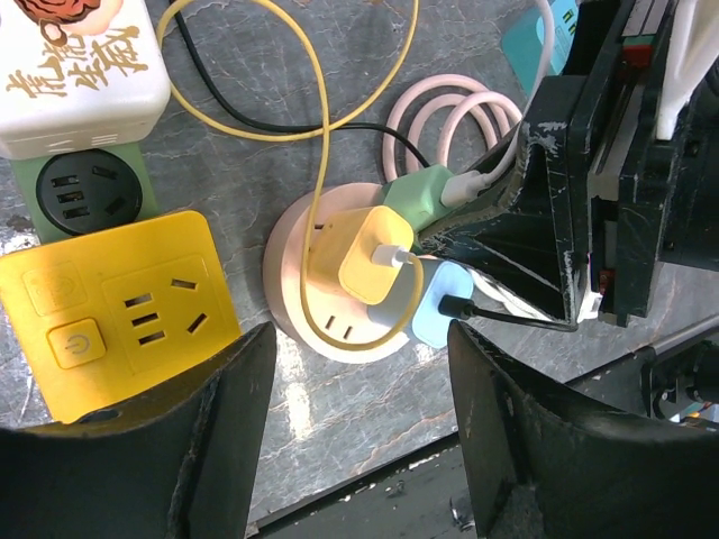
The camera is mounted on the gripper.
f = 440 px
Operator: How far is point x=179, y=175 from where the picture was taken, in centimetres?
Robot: 22.0 cm.
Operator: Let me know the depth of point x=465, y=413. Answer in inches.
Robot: 4.8 in.
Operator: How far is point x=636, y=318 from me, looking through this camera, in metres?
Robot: 0.437 m.
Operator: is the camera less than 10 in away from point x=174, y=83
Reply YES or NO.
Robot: YES.
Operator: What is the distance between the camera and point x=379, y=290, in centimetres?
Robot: 19.9 cm.
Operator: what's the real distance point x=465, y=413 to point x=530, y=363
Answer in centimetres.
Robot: 26.8 cm.
